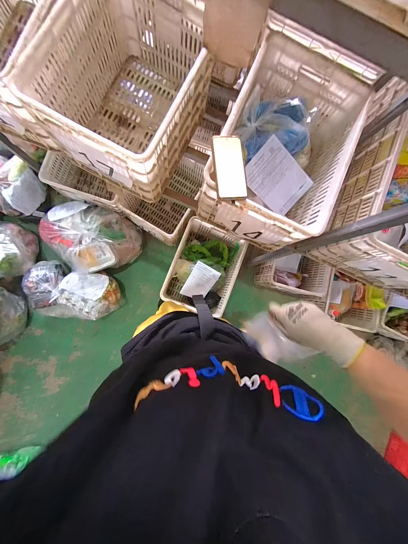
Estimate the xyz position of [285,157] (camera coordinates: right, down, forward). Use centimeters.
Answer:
(24.9, -35.0, 63.1)

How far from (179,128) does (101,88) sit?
1.125ft

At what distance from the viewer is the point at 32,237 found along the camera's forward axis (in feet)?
3.91

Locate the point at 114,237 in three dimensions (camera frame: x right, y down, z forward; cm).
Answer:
(-48.1, -18.5, 111.4)

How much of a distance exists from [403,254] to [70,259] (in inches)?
51.84

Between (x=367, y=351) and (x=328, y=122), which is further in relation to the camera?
(x=328, y=122)

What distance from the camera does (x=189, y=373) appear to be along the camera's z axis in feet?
0.64

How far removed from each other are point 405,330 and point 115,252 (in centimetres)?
183.1

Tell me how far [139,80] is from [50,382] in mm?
1539

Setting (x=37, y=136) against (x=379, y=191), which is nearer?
(x=379, y=191)

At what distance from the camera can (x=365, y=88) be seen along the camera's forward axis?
0.57 meters

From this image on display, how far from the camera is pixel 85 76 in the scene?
2.034 feet

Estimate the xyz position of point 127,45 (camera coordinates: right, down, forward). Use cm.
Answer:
(-26.2, -77.7, 70.8)

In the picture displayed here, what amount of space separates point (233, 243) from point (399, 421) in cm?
105.0

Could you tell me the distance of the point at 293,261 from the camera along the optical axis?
130.4cm

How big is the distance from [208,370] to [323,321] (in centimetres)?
23.9

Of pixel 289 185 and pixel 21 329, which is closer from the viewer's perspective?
pixel 289 185

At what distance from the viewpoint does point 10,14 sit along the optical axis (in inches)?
27.57

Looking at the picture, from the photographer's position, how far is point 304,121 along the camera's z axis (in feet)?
2.05

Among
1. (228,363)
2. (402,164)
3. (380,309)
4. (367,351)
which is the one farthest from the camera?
(380,309)

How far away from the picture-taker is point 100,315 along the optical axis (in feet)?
3.76

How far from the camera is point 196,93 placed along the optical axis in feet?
2.03

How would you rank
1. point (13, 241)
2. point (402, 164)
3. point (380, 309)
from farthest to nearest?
point (380, 309) > point (13, 241) > point (402, 164)
